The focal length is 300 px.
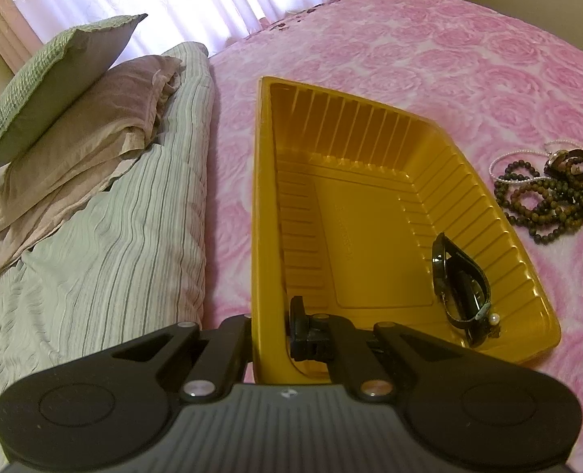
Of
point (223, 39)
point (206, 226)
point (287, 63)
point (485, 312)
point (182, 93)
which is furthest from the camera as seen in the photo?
point (223, 39)

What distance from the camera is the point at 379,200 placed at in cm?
27.4

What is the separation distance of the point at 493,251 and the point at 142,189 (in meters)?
0.390

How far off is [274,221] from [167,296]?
16.7 cm

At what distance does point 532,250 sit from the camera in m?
0.210

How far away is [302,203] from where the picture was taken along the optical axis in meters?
0.245

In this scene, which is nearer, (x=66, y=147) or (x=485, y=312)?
(x=485, y=312)

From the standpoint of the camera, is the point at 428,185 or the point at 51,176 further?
the point at 51,176

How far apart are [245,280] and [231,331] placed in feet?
0.783

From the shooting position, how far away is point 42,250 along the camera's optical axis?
42.9cm

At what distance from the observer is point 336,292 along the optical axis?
7.80 inches

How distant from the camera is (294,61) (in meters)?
0.681

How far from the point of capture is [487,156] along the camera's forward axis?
28.6cm

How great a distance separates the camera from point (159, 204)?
33.6cm

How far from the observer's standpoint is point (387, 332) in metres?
0.084

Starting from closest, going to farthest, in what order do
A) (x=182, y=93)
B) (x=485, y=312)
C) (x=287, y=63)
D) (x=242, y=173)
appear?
1. (x=485, y=312)
2. (x=242, y=173)
3. (x=182, y=93)
4. (x=287, y=63)

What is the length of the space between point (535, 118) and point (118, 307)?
1.737ft

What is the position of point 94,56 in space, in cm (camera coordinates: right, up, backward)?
(-33.3, 30.2, -36.0)

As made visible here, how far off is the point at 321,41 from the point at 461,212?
70.5 cm

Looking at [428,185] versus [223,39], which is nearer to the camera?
[428,185]

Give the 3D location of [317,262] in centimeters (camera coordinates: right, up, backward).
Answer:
(1.8, -1.8, -21.1)

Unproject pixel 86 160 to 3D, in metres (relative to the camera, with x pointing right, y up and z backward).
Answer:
(-0.359, 0.131, -0.428)

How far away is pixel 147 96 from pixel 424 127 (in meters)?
0.490
